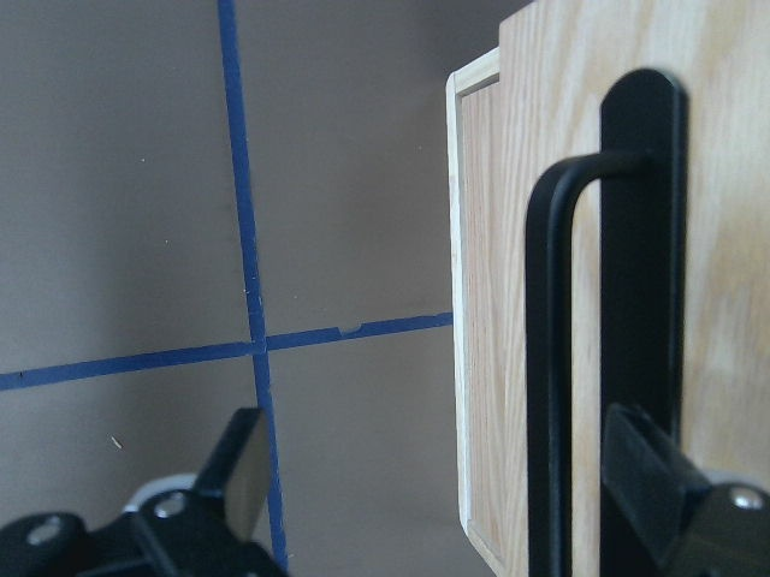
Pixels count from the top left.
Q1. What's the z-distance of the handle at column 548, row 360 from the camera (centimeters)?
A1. 14.4

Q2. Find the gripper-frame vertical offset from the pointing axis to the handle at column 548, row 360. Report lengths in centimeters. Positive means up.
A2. 2.3

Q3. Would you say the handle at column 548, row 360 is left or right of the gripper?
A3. right

